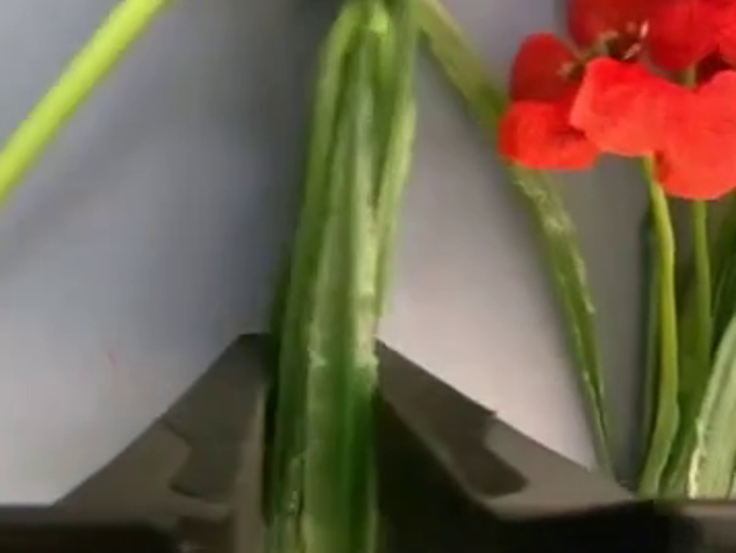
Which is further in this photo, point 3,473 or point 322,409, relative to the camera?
point 3,473

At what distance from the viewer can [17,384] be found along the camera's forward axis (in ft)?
0.354

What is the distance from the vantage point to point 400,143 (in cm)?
9.6

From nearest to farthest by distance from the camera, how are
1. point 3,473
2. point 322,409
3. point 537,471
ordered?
point 537,471 → point 322,409 → point 3,473

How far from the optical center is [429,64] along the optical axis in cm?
11.2

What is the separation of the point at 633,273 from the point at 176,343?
88 mm

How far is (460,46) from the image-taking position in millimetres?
109

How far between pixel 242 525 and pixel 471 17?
8.7 centimetres

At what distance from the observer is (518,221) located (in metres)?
0.129

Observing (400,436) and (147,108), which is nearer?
(400,436)

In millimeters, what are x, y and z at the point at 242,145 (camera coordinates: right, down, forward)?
(-21, -21, 108)

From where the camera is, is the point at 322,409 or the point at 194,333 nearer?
the point at 322,409

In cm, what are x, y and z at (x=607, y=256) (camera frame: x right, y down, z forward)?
(4.4, -0.4, 13.6)

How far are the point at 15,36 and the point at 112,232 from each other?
0.033 metres

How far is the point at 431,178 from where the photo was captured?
4.75 inches

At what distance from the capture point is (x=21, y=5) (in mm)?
90

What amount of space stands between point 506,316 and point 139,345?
0.228ft

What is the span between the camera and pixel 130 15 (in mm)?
84

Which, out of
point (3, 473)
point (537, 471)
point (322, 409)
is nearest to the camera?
point (537, 471)

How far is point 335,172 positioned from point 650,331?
7.7cm

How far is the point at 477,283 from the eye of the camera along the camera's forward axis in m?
0.131

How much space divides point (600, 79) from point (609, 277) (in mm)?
52

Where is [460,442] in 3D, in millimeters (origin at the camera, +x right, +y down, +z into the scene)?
(9, 17, 72)
